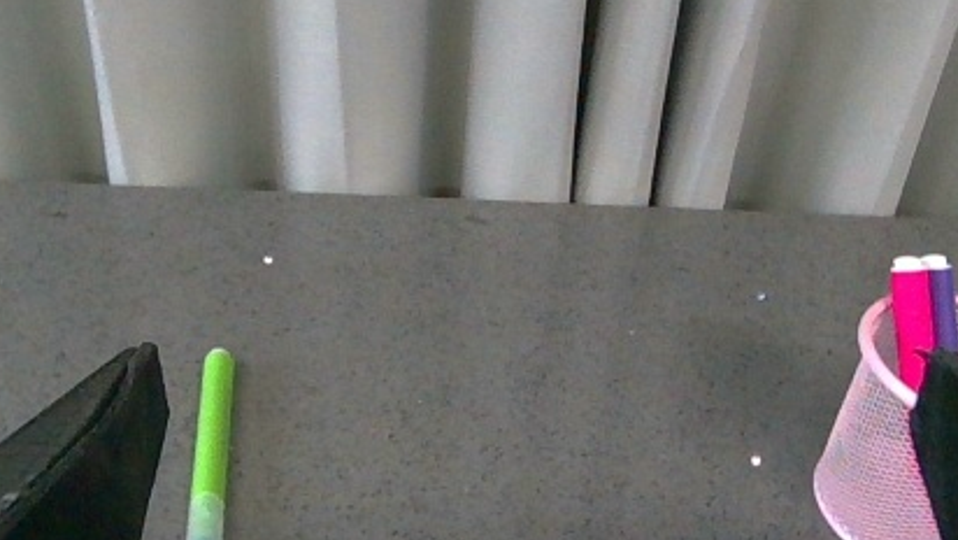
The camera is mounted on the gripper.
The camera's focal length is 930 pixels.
Determine the lateral and vertical displacement of the end effector required to align it with the lime-green marker at pixel (210, 445) in the end effector's frame.
Options: 12 centimetres to the left, 25 centimetres down | 12 centimetres to the left, 25 centimetres up | 12 centimetres to the right, 25 centimetres down | 12 centimetres to the right, 25 centimetres up
12 centimetres to the left, 25 centimetres down
The pink pen at pixel (908, 271), relative to the gripper: left side or right side?
Options: left | right
right
Compute the distance along the gripper's forward axis from the finger tips to the lime-green marker at pixel (210, 445).
Options: 6 centimetres | 24 centimetres | 12 centimetres
24 centimetres
Approach-axis distance from fingertips to the pink pen at pixel (908, 271), please.
Options: 12 centimetres | 25 centimetres | 5 centimetres
25 centimetres
